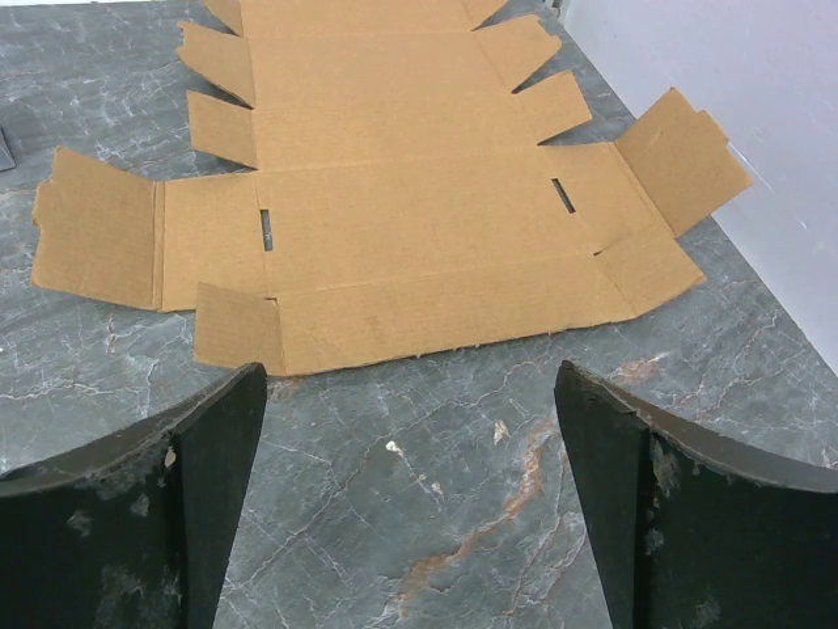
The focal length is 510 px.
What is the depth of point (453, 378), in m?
0.239
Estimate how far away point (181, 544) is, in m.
0.096
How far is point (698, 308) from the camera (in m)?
0.277
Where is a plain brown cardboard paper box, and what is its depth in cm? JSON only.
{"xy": [432, 229], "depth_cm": 28.6}
